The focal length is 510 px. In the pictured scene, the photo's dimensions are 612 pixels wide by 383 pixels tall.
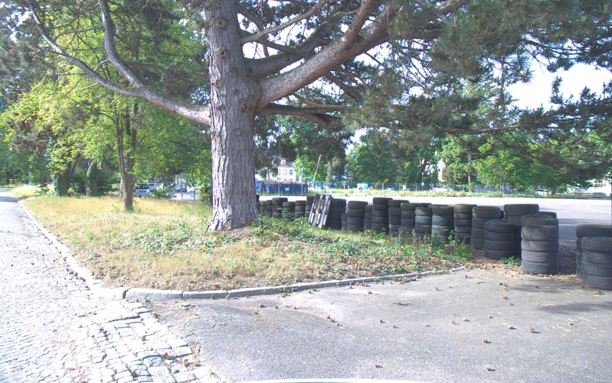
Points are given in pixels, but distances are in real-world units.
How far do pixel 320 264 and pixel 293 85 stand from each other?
393cm

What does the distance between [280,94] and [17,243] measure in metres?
8.24

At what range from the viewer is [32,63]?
13.8m

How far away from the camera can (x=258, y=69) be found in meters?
12.0

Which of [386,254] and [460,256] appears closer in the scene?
[386,254]

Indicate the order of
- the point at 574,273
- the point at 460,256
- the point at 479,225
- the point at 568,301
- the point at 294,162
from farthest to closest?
the point at 294,162 > the point at 479,225 > the point at 460,256 > the point at 574,273 > the point at 568,301

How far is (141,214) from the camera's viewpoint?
19.6 meters

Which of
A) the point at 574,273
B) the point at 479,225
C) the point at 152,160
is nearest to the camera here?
the point at 574,273

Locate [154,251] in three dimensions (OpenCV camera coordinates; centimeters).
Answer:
(-285, 109, 940)

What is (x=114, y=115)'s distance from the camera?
832 inches

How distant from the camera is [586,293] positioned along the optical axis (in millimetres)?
7553

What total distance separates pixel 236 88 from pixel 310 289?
5.01m

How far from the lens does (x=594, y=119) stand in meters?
10.6

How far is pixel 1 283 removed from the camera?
25.9 ft

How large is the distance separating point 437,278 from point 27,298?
6188mm

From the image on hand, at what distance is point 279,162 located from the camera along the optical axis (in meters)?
17.4

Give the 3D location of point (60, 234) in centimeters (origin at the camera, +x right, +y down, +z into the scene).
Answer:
(-709, 125, 1458)

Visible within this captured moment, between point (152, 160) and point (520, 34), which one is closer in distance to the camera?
point (520, 34)

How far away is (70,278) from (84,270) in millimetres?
256

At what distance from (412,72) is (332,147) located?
10472 millimetres

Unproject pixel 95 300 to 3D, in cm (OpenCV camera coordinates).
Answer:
(-294, 145, 700)

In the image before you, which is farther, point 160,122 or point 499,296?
point 160,122

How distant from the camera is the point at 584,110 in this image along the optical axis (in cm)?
1106
